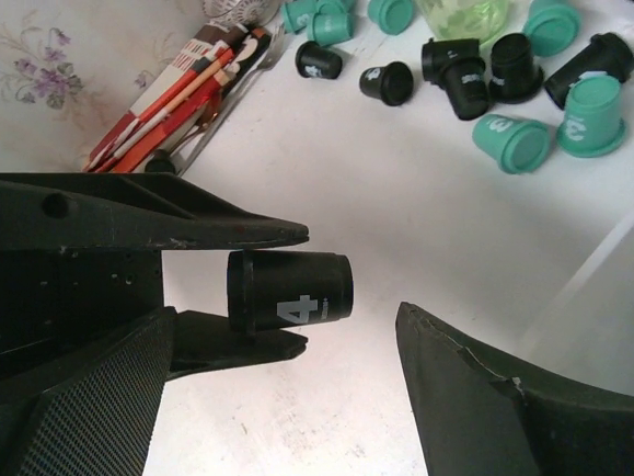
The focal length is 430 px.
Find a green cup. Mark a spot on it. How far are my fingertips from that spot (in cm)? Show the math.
Where the fingertips would meet: at (270, 318), depth ≈ 14.9 cm
Green cup: at (518, 143), depth ≈ 27.3 cm
Forward = object depth − fingertip depth = 27.3 − 14.9 = 12.4 cm
Right of the fingertips ≈ 15.4 cm
Down from the fingertips ≈ -9.6 cm
Distance = √(forward² + right² + down²) = √(12.4² + 15.4² + (-9.6)²) = 22.0 cm
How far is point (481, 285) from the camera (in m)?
0.28
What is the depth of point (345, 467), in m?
0.28
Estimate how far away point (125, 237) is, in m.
0.14
